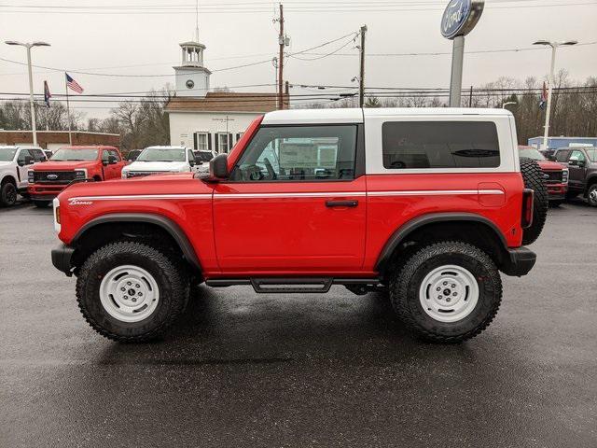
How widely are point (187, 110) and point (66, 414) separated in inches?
1620

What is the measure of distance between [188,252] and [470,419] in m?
2.50

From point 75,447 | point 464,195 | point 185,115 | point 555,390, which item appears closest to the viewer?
point 75,447

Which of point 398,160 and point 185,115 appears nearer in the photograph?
point 398,160

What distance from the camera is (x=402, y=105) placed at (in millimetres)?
41125

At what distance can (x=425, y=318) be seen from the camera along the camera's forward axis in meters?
3.93

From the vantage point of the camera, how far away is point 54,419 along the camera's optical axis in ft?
9.46

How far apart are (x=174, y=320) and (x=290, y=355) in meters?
1.13

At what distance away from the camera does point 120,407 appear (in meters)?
3.03

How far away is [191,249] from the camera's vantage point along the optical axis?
12.8ft

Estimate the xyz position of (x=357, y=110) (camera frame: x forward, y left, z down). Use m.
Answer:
(4.03, -0.54, -1.02)

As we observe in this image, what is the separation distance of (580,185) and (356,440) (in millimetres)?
14581

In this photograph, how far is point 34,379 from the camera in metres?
3.41

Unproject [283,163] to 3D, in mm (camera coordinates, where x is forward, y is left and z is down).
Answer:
(3949, 136, -533)

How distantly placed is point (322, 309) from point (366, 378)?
60.6 inches

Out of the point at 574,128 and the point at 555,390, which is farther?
the point at 574,128

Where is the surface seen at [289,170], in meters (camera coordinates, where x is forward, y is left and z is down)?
(3.93, 0.08, -0.47)

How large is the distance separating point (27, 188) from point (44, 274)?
32.8ft

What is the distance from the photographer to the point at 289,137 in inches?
155

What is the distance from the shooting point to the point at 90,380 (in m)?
3.39

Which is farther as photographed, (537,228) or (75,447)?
(537,228)

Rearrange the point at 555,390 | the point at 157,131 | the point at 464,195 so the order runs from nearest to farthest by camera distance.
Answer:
the point at 555,390, the point at 464,195, the point at 157,131

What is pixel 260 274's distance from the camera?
13.3ft
